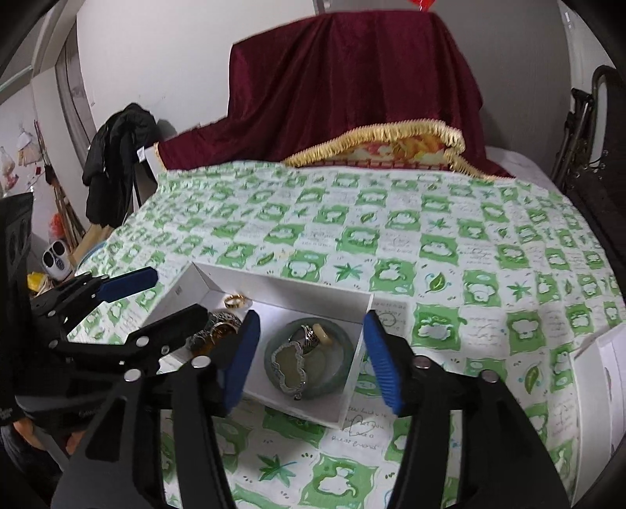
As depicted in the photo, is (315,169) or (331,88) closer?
(331,88)

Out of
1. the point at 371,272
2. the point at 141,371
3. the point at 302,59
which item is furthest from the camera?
the point at 302,59

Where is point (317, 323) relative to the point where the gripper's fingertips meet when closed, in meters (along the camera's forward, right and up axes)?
(0.055, 0.003, -0.017)

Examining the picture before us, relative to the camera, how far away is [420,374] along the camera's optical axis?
0.222 ft

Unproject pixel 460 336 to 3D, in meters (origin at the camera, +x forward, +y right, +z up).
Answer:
(0.163, 0.123, -0.066)

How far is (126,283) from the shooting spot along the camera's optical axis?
14.9 cm

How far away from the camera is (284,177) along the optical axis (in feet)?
1.42

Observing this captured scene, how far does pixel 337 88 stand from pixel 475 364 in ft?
1.37

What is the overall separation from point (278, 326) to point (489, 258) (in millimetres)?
232

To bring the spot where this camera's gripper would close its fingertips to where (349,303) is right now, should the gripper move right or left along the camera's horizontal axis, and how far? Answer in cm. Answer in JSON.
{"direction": "right", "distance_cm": 2.8}

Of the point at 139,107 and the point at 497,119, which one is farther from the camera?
the point at 139,107

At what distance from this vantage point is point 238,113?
38.8 centimetres

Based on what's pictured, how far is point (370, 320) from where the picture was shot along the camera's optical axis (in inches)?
4.20

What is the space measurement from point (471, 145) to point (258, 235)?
0.38m

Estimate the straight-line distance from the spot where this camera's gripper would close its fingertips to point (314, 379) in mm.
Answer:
64

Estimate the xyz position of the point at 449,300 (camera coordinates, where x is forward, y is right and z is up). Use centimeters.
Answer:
(19.1, 12.5, -4.0)

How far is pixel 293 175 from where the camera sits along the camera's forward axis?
1.418 ft

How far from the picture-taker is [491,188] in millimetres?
298

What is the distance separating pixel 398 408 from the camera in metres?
0.06

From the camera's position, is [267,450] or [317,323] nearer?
[267,450]

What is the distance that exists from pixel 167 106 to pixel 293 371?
1.12 meters

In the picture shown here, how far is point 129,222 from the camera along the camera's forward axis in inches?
18.10

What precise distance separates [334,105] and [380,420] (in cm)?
43.0

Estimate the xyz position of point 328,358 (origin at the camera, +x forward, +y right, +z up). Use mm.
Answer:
(176, 13, -79)

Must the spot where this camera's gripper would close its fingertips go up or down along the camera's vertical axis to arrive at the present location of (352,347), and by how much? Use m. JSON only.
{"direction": "down", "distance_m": 0.034}

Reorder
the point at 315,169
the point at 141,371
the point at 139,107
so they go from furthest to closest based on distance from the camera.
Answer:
the point at 139,107 → the point at 315,169 → the point at 141,371

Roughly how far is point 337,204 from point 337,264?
0.11 metres
